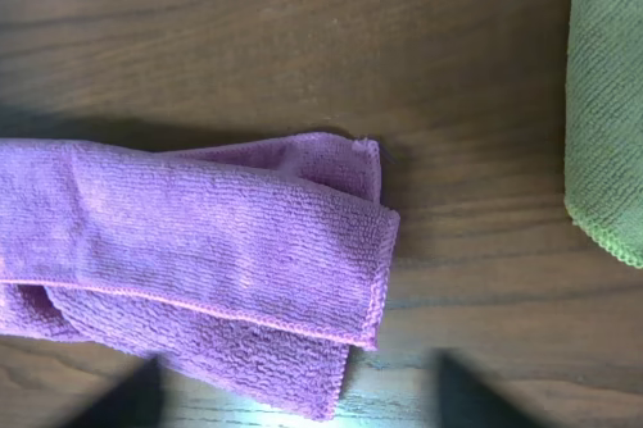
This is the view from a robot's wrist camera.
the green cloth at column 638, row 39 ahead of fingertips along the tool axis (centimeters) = 7.5
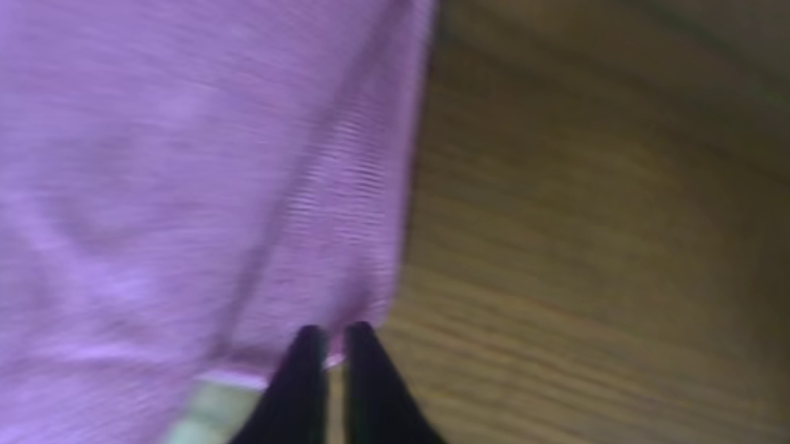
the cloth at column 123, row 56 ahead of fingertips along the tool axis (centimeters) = 8.9
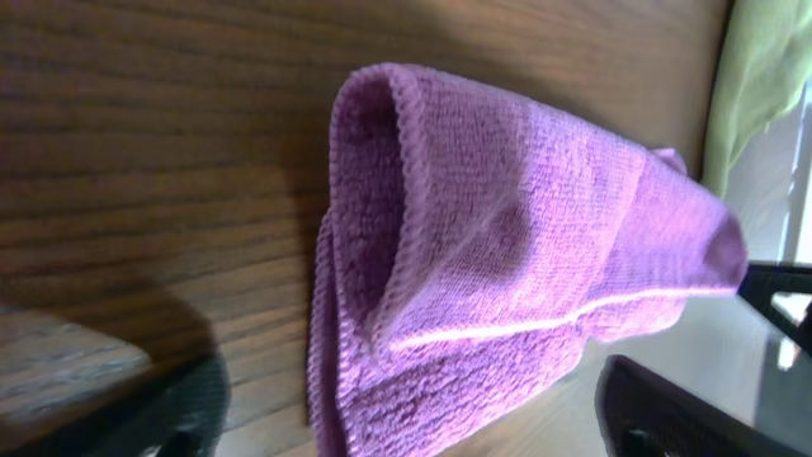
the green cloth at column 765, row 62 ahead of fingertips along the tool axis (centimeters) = 28.5
